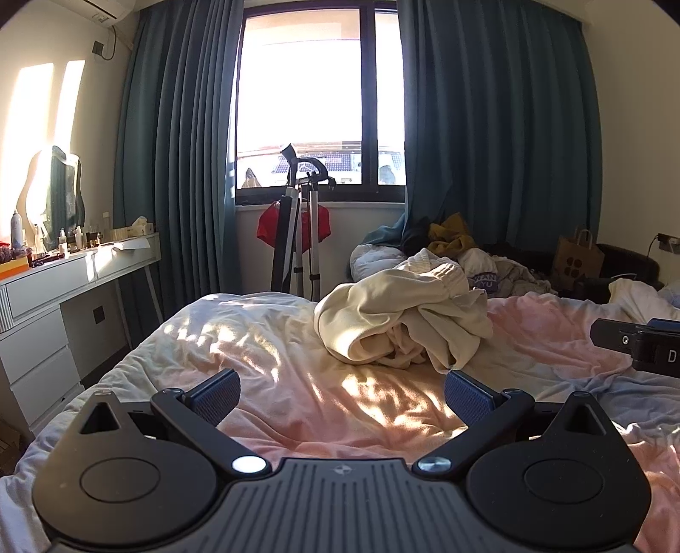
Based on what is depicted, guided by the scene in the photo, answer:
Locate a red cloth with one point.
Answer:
(267,225)

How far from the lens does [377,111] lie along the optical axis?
5.683 feet

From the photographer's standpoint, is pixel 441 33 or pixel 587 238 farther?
pixel 587 238

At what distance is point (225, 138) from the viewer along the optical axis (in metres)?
1.564

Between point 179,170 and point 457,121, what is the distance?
1653mm

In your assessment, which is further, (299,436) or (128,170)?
(128,170)

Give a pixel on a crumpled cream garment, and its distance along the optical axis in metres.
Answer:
(398, 319), 0.468 metres

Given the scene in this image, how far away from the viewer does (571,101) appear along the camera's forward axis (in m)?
1.417

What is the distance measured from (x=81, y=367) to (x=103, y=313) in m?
0.383

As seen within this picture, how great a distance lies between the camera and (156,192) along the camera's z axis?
5.371 feet

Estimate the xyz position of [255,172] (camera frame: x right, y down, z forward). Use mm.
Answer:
(-564, -789, 1847)

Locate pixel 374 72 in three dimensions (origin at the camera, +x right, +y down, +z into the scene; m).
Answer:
(0.187, -1.429, 1.644)

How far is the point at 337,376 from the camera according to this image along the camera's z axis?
48.0cm

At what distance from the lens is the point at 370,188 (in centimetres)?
185.2

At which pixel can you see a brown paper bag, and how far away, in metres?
[579,255], 1.489 metres

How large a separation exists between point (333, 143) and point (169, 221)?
112.3 centimetres

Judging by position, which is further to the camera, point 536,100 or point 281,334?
point 536,100

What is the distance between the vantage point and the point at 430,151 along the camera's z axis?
1.563 metres

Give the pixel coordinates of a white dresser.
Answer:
(63, 289)

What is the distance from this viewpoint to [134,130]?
148.9 cm

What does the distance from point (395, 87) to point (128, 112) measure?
176.8cm
